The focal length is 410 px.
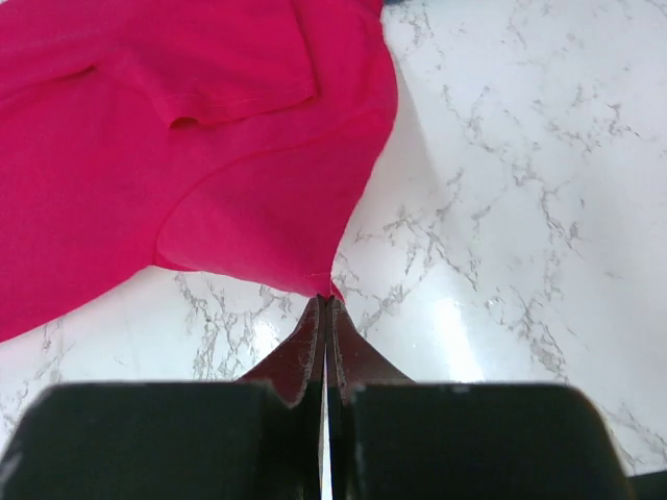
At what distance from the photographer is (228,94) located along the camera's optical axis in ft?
1.119

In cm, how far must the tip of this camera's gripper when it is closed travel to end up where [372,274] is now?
17.4

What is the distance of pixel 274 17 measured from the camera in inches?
13.44

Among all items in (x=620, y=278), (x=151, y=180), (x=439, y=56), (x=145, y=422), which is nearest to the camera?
(x=145, y=422)

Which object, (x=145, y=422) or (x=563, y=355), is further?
(x=563, y=355)

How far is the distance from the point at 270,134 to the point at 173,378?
220mm

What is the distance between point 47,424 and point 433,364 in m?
0.300

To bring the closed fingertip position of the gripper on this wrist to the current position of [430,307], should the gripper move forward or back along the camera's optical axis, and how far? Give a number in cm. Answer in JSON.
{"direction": "forward", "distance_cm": 16.1}

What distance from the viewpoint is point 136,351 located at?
34.8cm

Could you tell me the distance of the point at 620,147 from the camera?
11.72 inches

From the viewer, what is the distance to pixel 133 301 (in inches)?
13.90

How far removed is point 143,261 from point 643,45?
431 millimetres

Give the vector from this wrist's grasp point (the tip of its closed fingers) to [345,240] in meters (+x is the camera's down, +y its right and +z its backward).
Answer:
(-0.029, 0.013, -0.177)

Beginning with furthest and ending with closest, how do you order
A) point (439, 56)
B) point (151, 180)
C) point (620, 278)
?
1. point (151, 180)
2. point (439, 56)
3. point (620, 278)

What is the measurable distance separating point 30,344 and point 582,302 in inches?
18.27

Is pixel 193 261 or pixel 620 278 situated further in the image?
pixel 193 261

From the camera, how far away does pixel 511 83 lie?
0.316m

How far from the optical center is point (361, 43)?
1.070 ft

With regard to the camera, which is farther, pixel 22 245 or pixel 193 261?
pixel 22 245

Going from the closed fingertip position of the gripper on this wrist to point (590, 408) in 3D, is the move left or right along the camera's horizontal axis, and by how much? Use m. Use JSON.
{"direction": "right", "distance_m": 0.023}

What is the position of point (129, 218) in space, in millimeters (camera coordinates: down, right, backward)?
(-29, -177, -355)

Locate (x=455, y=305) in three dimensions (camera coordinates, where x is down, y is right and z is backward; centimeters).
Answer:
(4.1, 9.4, -30.7)

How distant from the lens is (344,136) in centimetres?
33.2

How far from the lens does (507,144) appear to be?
312 mm

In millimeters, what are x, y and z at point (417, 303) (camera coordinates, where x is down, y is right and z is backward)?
(40, 66, -312)

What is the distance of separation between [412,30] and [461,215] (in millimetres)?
159

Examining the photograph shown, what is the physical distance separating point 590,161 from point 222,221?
28.7 centimetres
